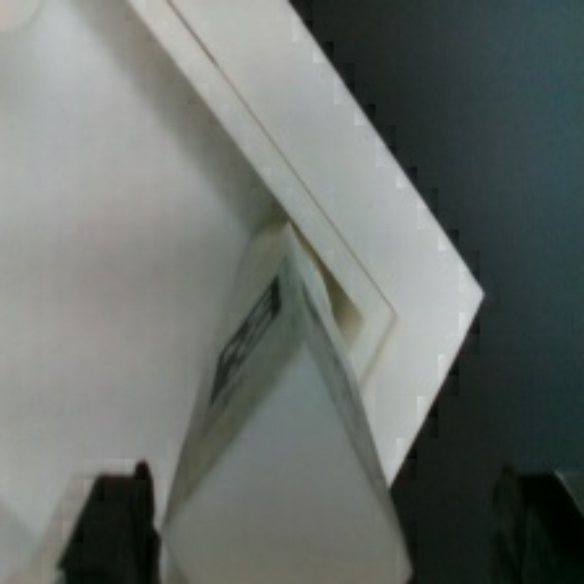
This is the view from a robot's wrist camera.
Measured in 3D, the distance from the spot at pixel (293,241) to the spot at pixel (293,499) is 59 mm.
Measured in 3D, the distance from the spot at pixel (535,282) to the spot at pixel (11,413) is 207 mm.
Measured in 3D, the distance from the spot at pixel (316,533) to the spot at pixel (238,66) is 81 mm.
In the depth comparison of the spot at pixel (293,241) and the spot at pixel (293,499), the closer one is the spot at pixel (293,499).
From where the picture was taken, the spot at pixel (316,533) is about 70 mm away.
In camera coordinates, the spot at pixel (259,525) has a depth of 69 mm.
